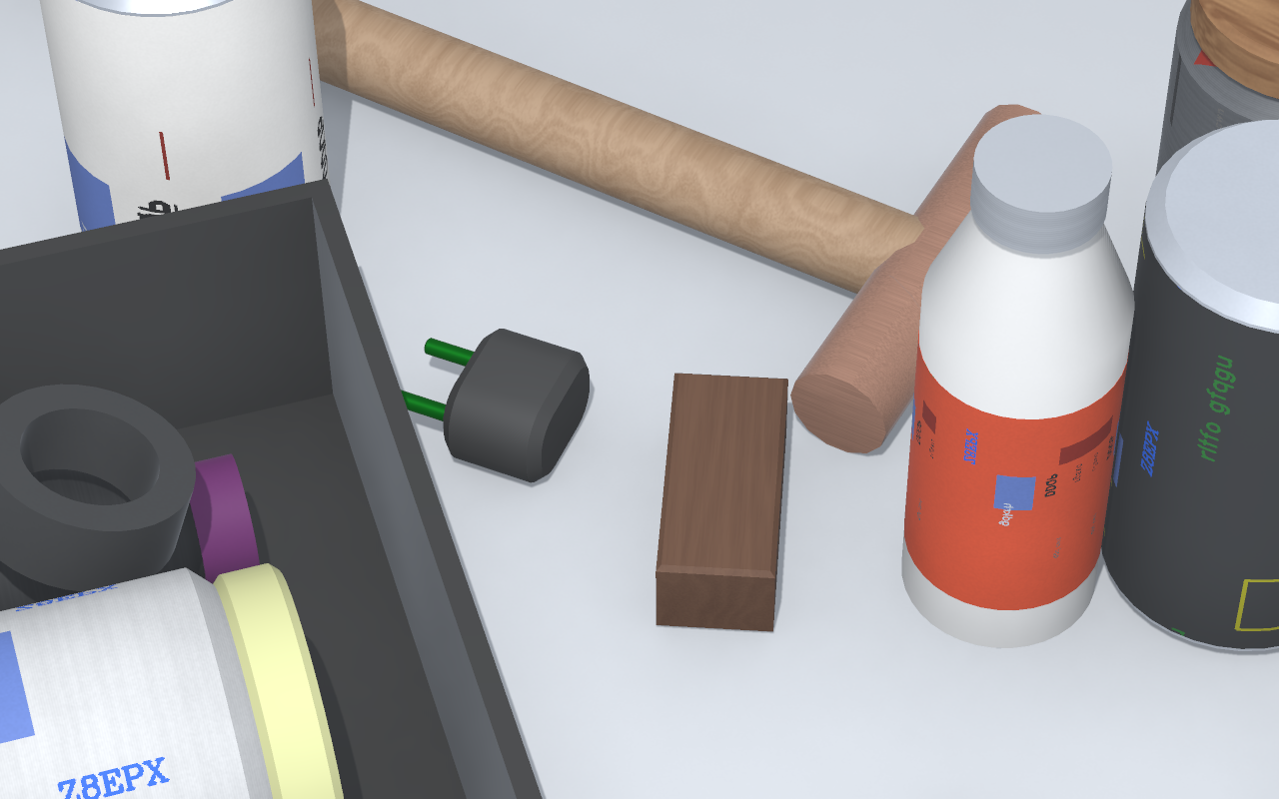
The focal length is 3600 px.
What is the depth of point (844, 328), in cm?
90.9
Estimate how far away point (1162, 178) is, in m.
0.808
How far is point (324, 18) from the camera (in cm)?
98.5
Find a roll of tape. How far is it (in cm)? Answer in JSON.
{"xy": [102, 450], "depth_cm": 83.1}
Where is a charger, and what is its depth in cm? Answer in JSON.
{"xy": [510, 402], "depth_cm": 89.2}
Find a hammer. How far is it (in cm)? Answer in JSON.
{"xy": [686, 193], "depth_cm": 94.7}
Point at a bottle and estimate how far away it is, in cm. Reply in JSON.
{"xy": [1018, 392], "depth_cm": 80.2}
